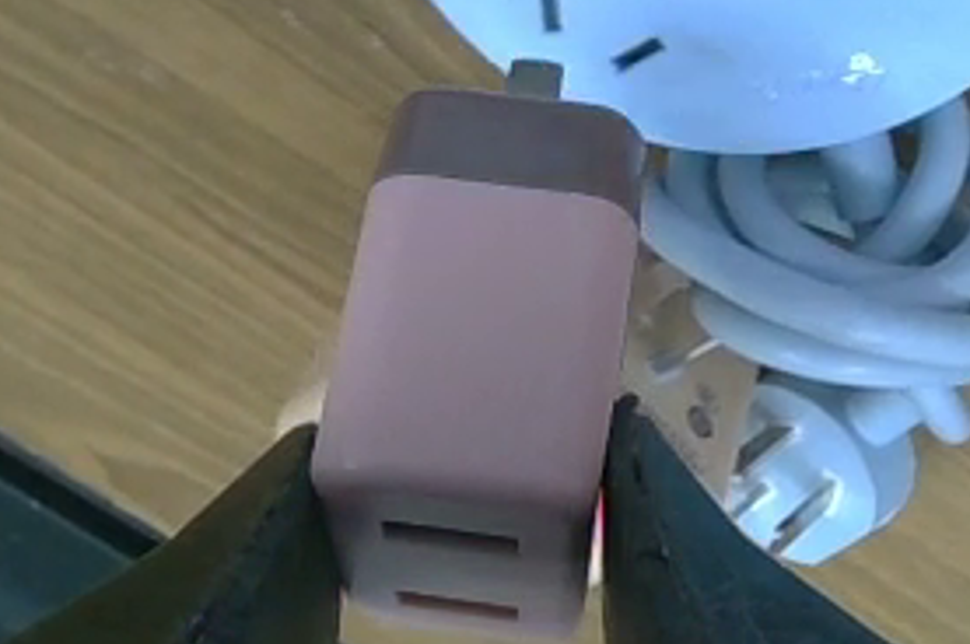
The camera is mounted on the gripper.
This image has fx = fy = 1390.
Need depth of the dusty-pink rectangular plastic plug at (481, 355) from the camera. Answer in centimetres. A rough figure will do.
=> 13 centimetres.
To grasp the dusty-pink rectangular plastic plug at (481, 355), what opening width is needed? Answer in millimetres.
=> 25 millimetres.
